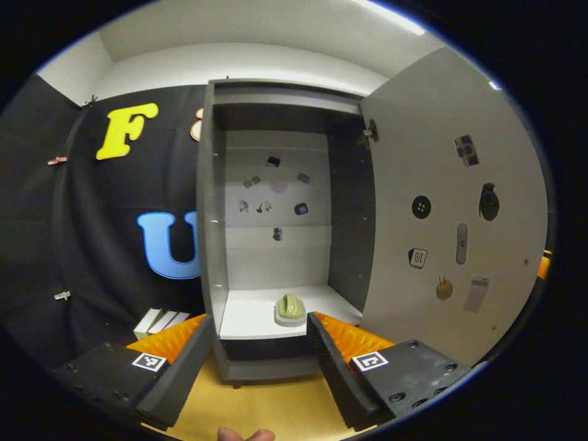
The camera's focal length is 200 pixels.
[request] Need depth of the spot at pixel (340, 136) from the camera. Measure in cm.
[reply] Measured from the camera, the spot at pixel (340, 136) is 56.9 cm away.
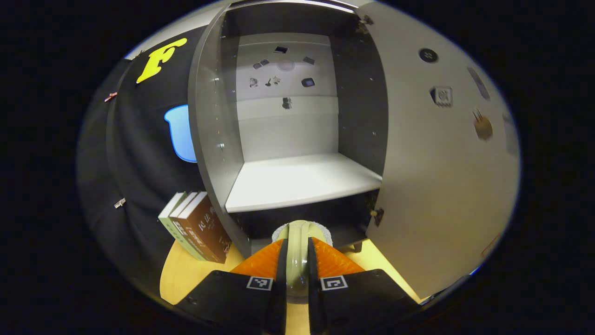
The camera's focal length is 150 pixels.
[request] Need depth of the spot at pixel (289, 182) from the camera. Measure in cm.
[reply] Measured from the camera, the spot at pixel (289, 182) is 34.6 cm away.
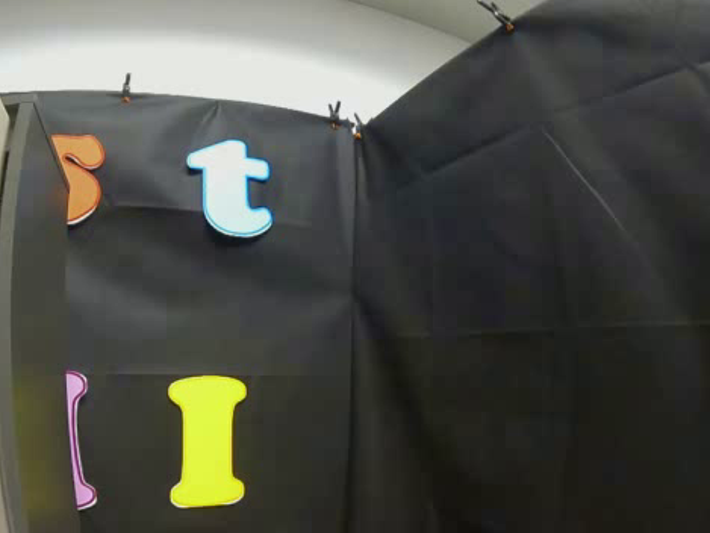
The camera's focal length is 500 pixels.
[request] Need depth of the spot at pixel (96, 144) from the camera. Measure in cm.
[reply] Measured from the camera, the spot at pixel (96, 144) is 92.9 cm away.
